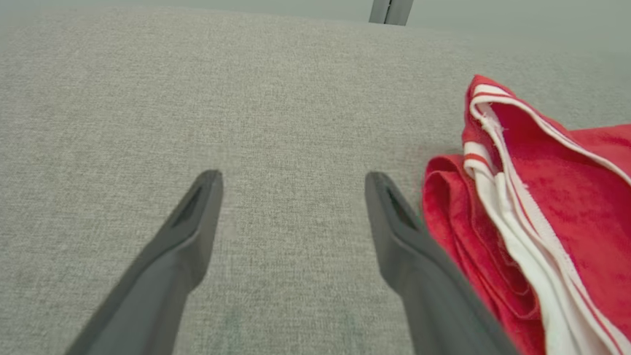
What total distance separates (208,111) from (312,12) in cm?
51.1

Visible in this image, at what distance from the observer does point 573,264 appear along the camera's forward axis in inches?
6.55

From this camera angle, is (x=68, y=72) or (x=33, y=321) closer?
(x=33, y=321)

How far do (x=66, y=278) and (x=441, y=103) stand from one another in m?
0.26

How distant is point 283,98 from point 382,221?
178 millimetres

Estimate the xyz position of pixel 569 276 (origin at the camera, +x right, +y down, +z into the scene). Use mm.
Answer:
(108, 42, 159)

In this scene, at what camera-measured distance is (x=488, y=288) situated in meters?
0.17

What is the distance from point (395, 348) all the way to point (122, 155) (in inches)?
6.74

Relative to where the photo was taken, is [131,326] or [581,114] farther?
[581,114]

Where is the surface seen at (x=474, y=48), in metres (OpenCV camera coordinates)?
(0.160, -0.130, 0.361)

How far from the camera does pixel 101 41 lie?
0.938ft

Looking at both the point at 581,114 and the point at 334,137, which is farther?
the point at 581,114

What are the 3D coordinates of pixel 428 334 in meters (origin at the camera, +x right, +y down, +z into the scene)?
(0.022, 0.030, 0.071)

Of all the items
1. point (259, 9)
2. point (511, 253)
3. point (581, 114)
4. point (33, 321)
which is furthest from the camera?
point (259, 9)

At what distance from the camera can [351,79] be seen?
0.28 metres

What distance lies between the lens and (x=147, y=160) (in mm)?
195

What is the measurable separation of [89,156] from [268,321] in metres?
0.14

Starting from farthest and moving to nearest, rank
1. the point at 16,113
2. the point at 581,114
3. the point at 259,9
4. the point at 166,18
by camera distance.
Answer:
1. the point at 259,9
2. the point at 166,18
3. the point at 581,114
4. the point at 16,113

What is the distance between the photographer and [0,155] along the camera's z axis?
184 mm

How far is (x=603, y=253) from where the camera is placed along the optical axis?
0.17 m

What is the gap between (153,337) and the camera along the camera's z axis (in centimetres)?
6.3

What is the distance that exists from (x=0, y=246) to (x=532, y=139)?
0.27 meters

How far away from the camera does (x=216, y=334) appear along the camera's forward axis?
143 millimetres
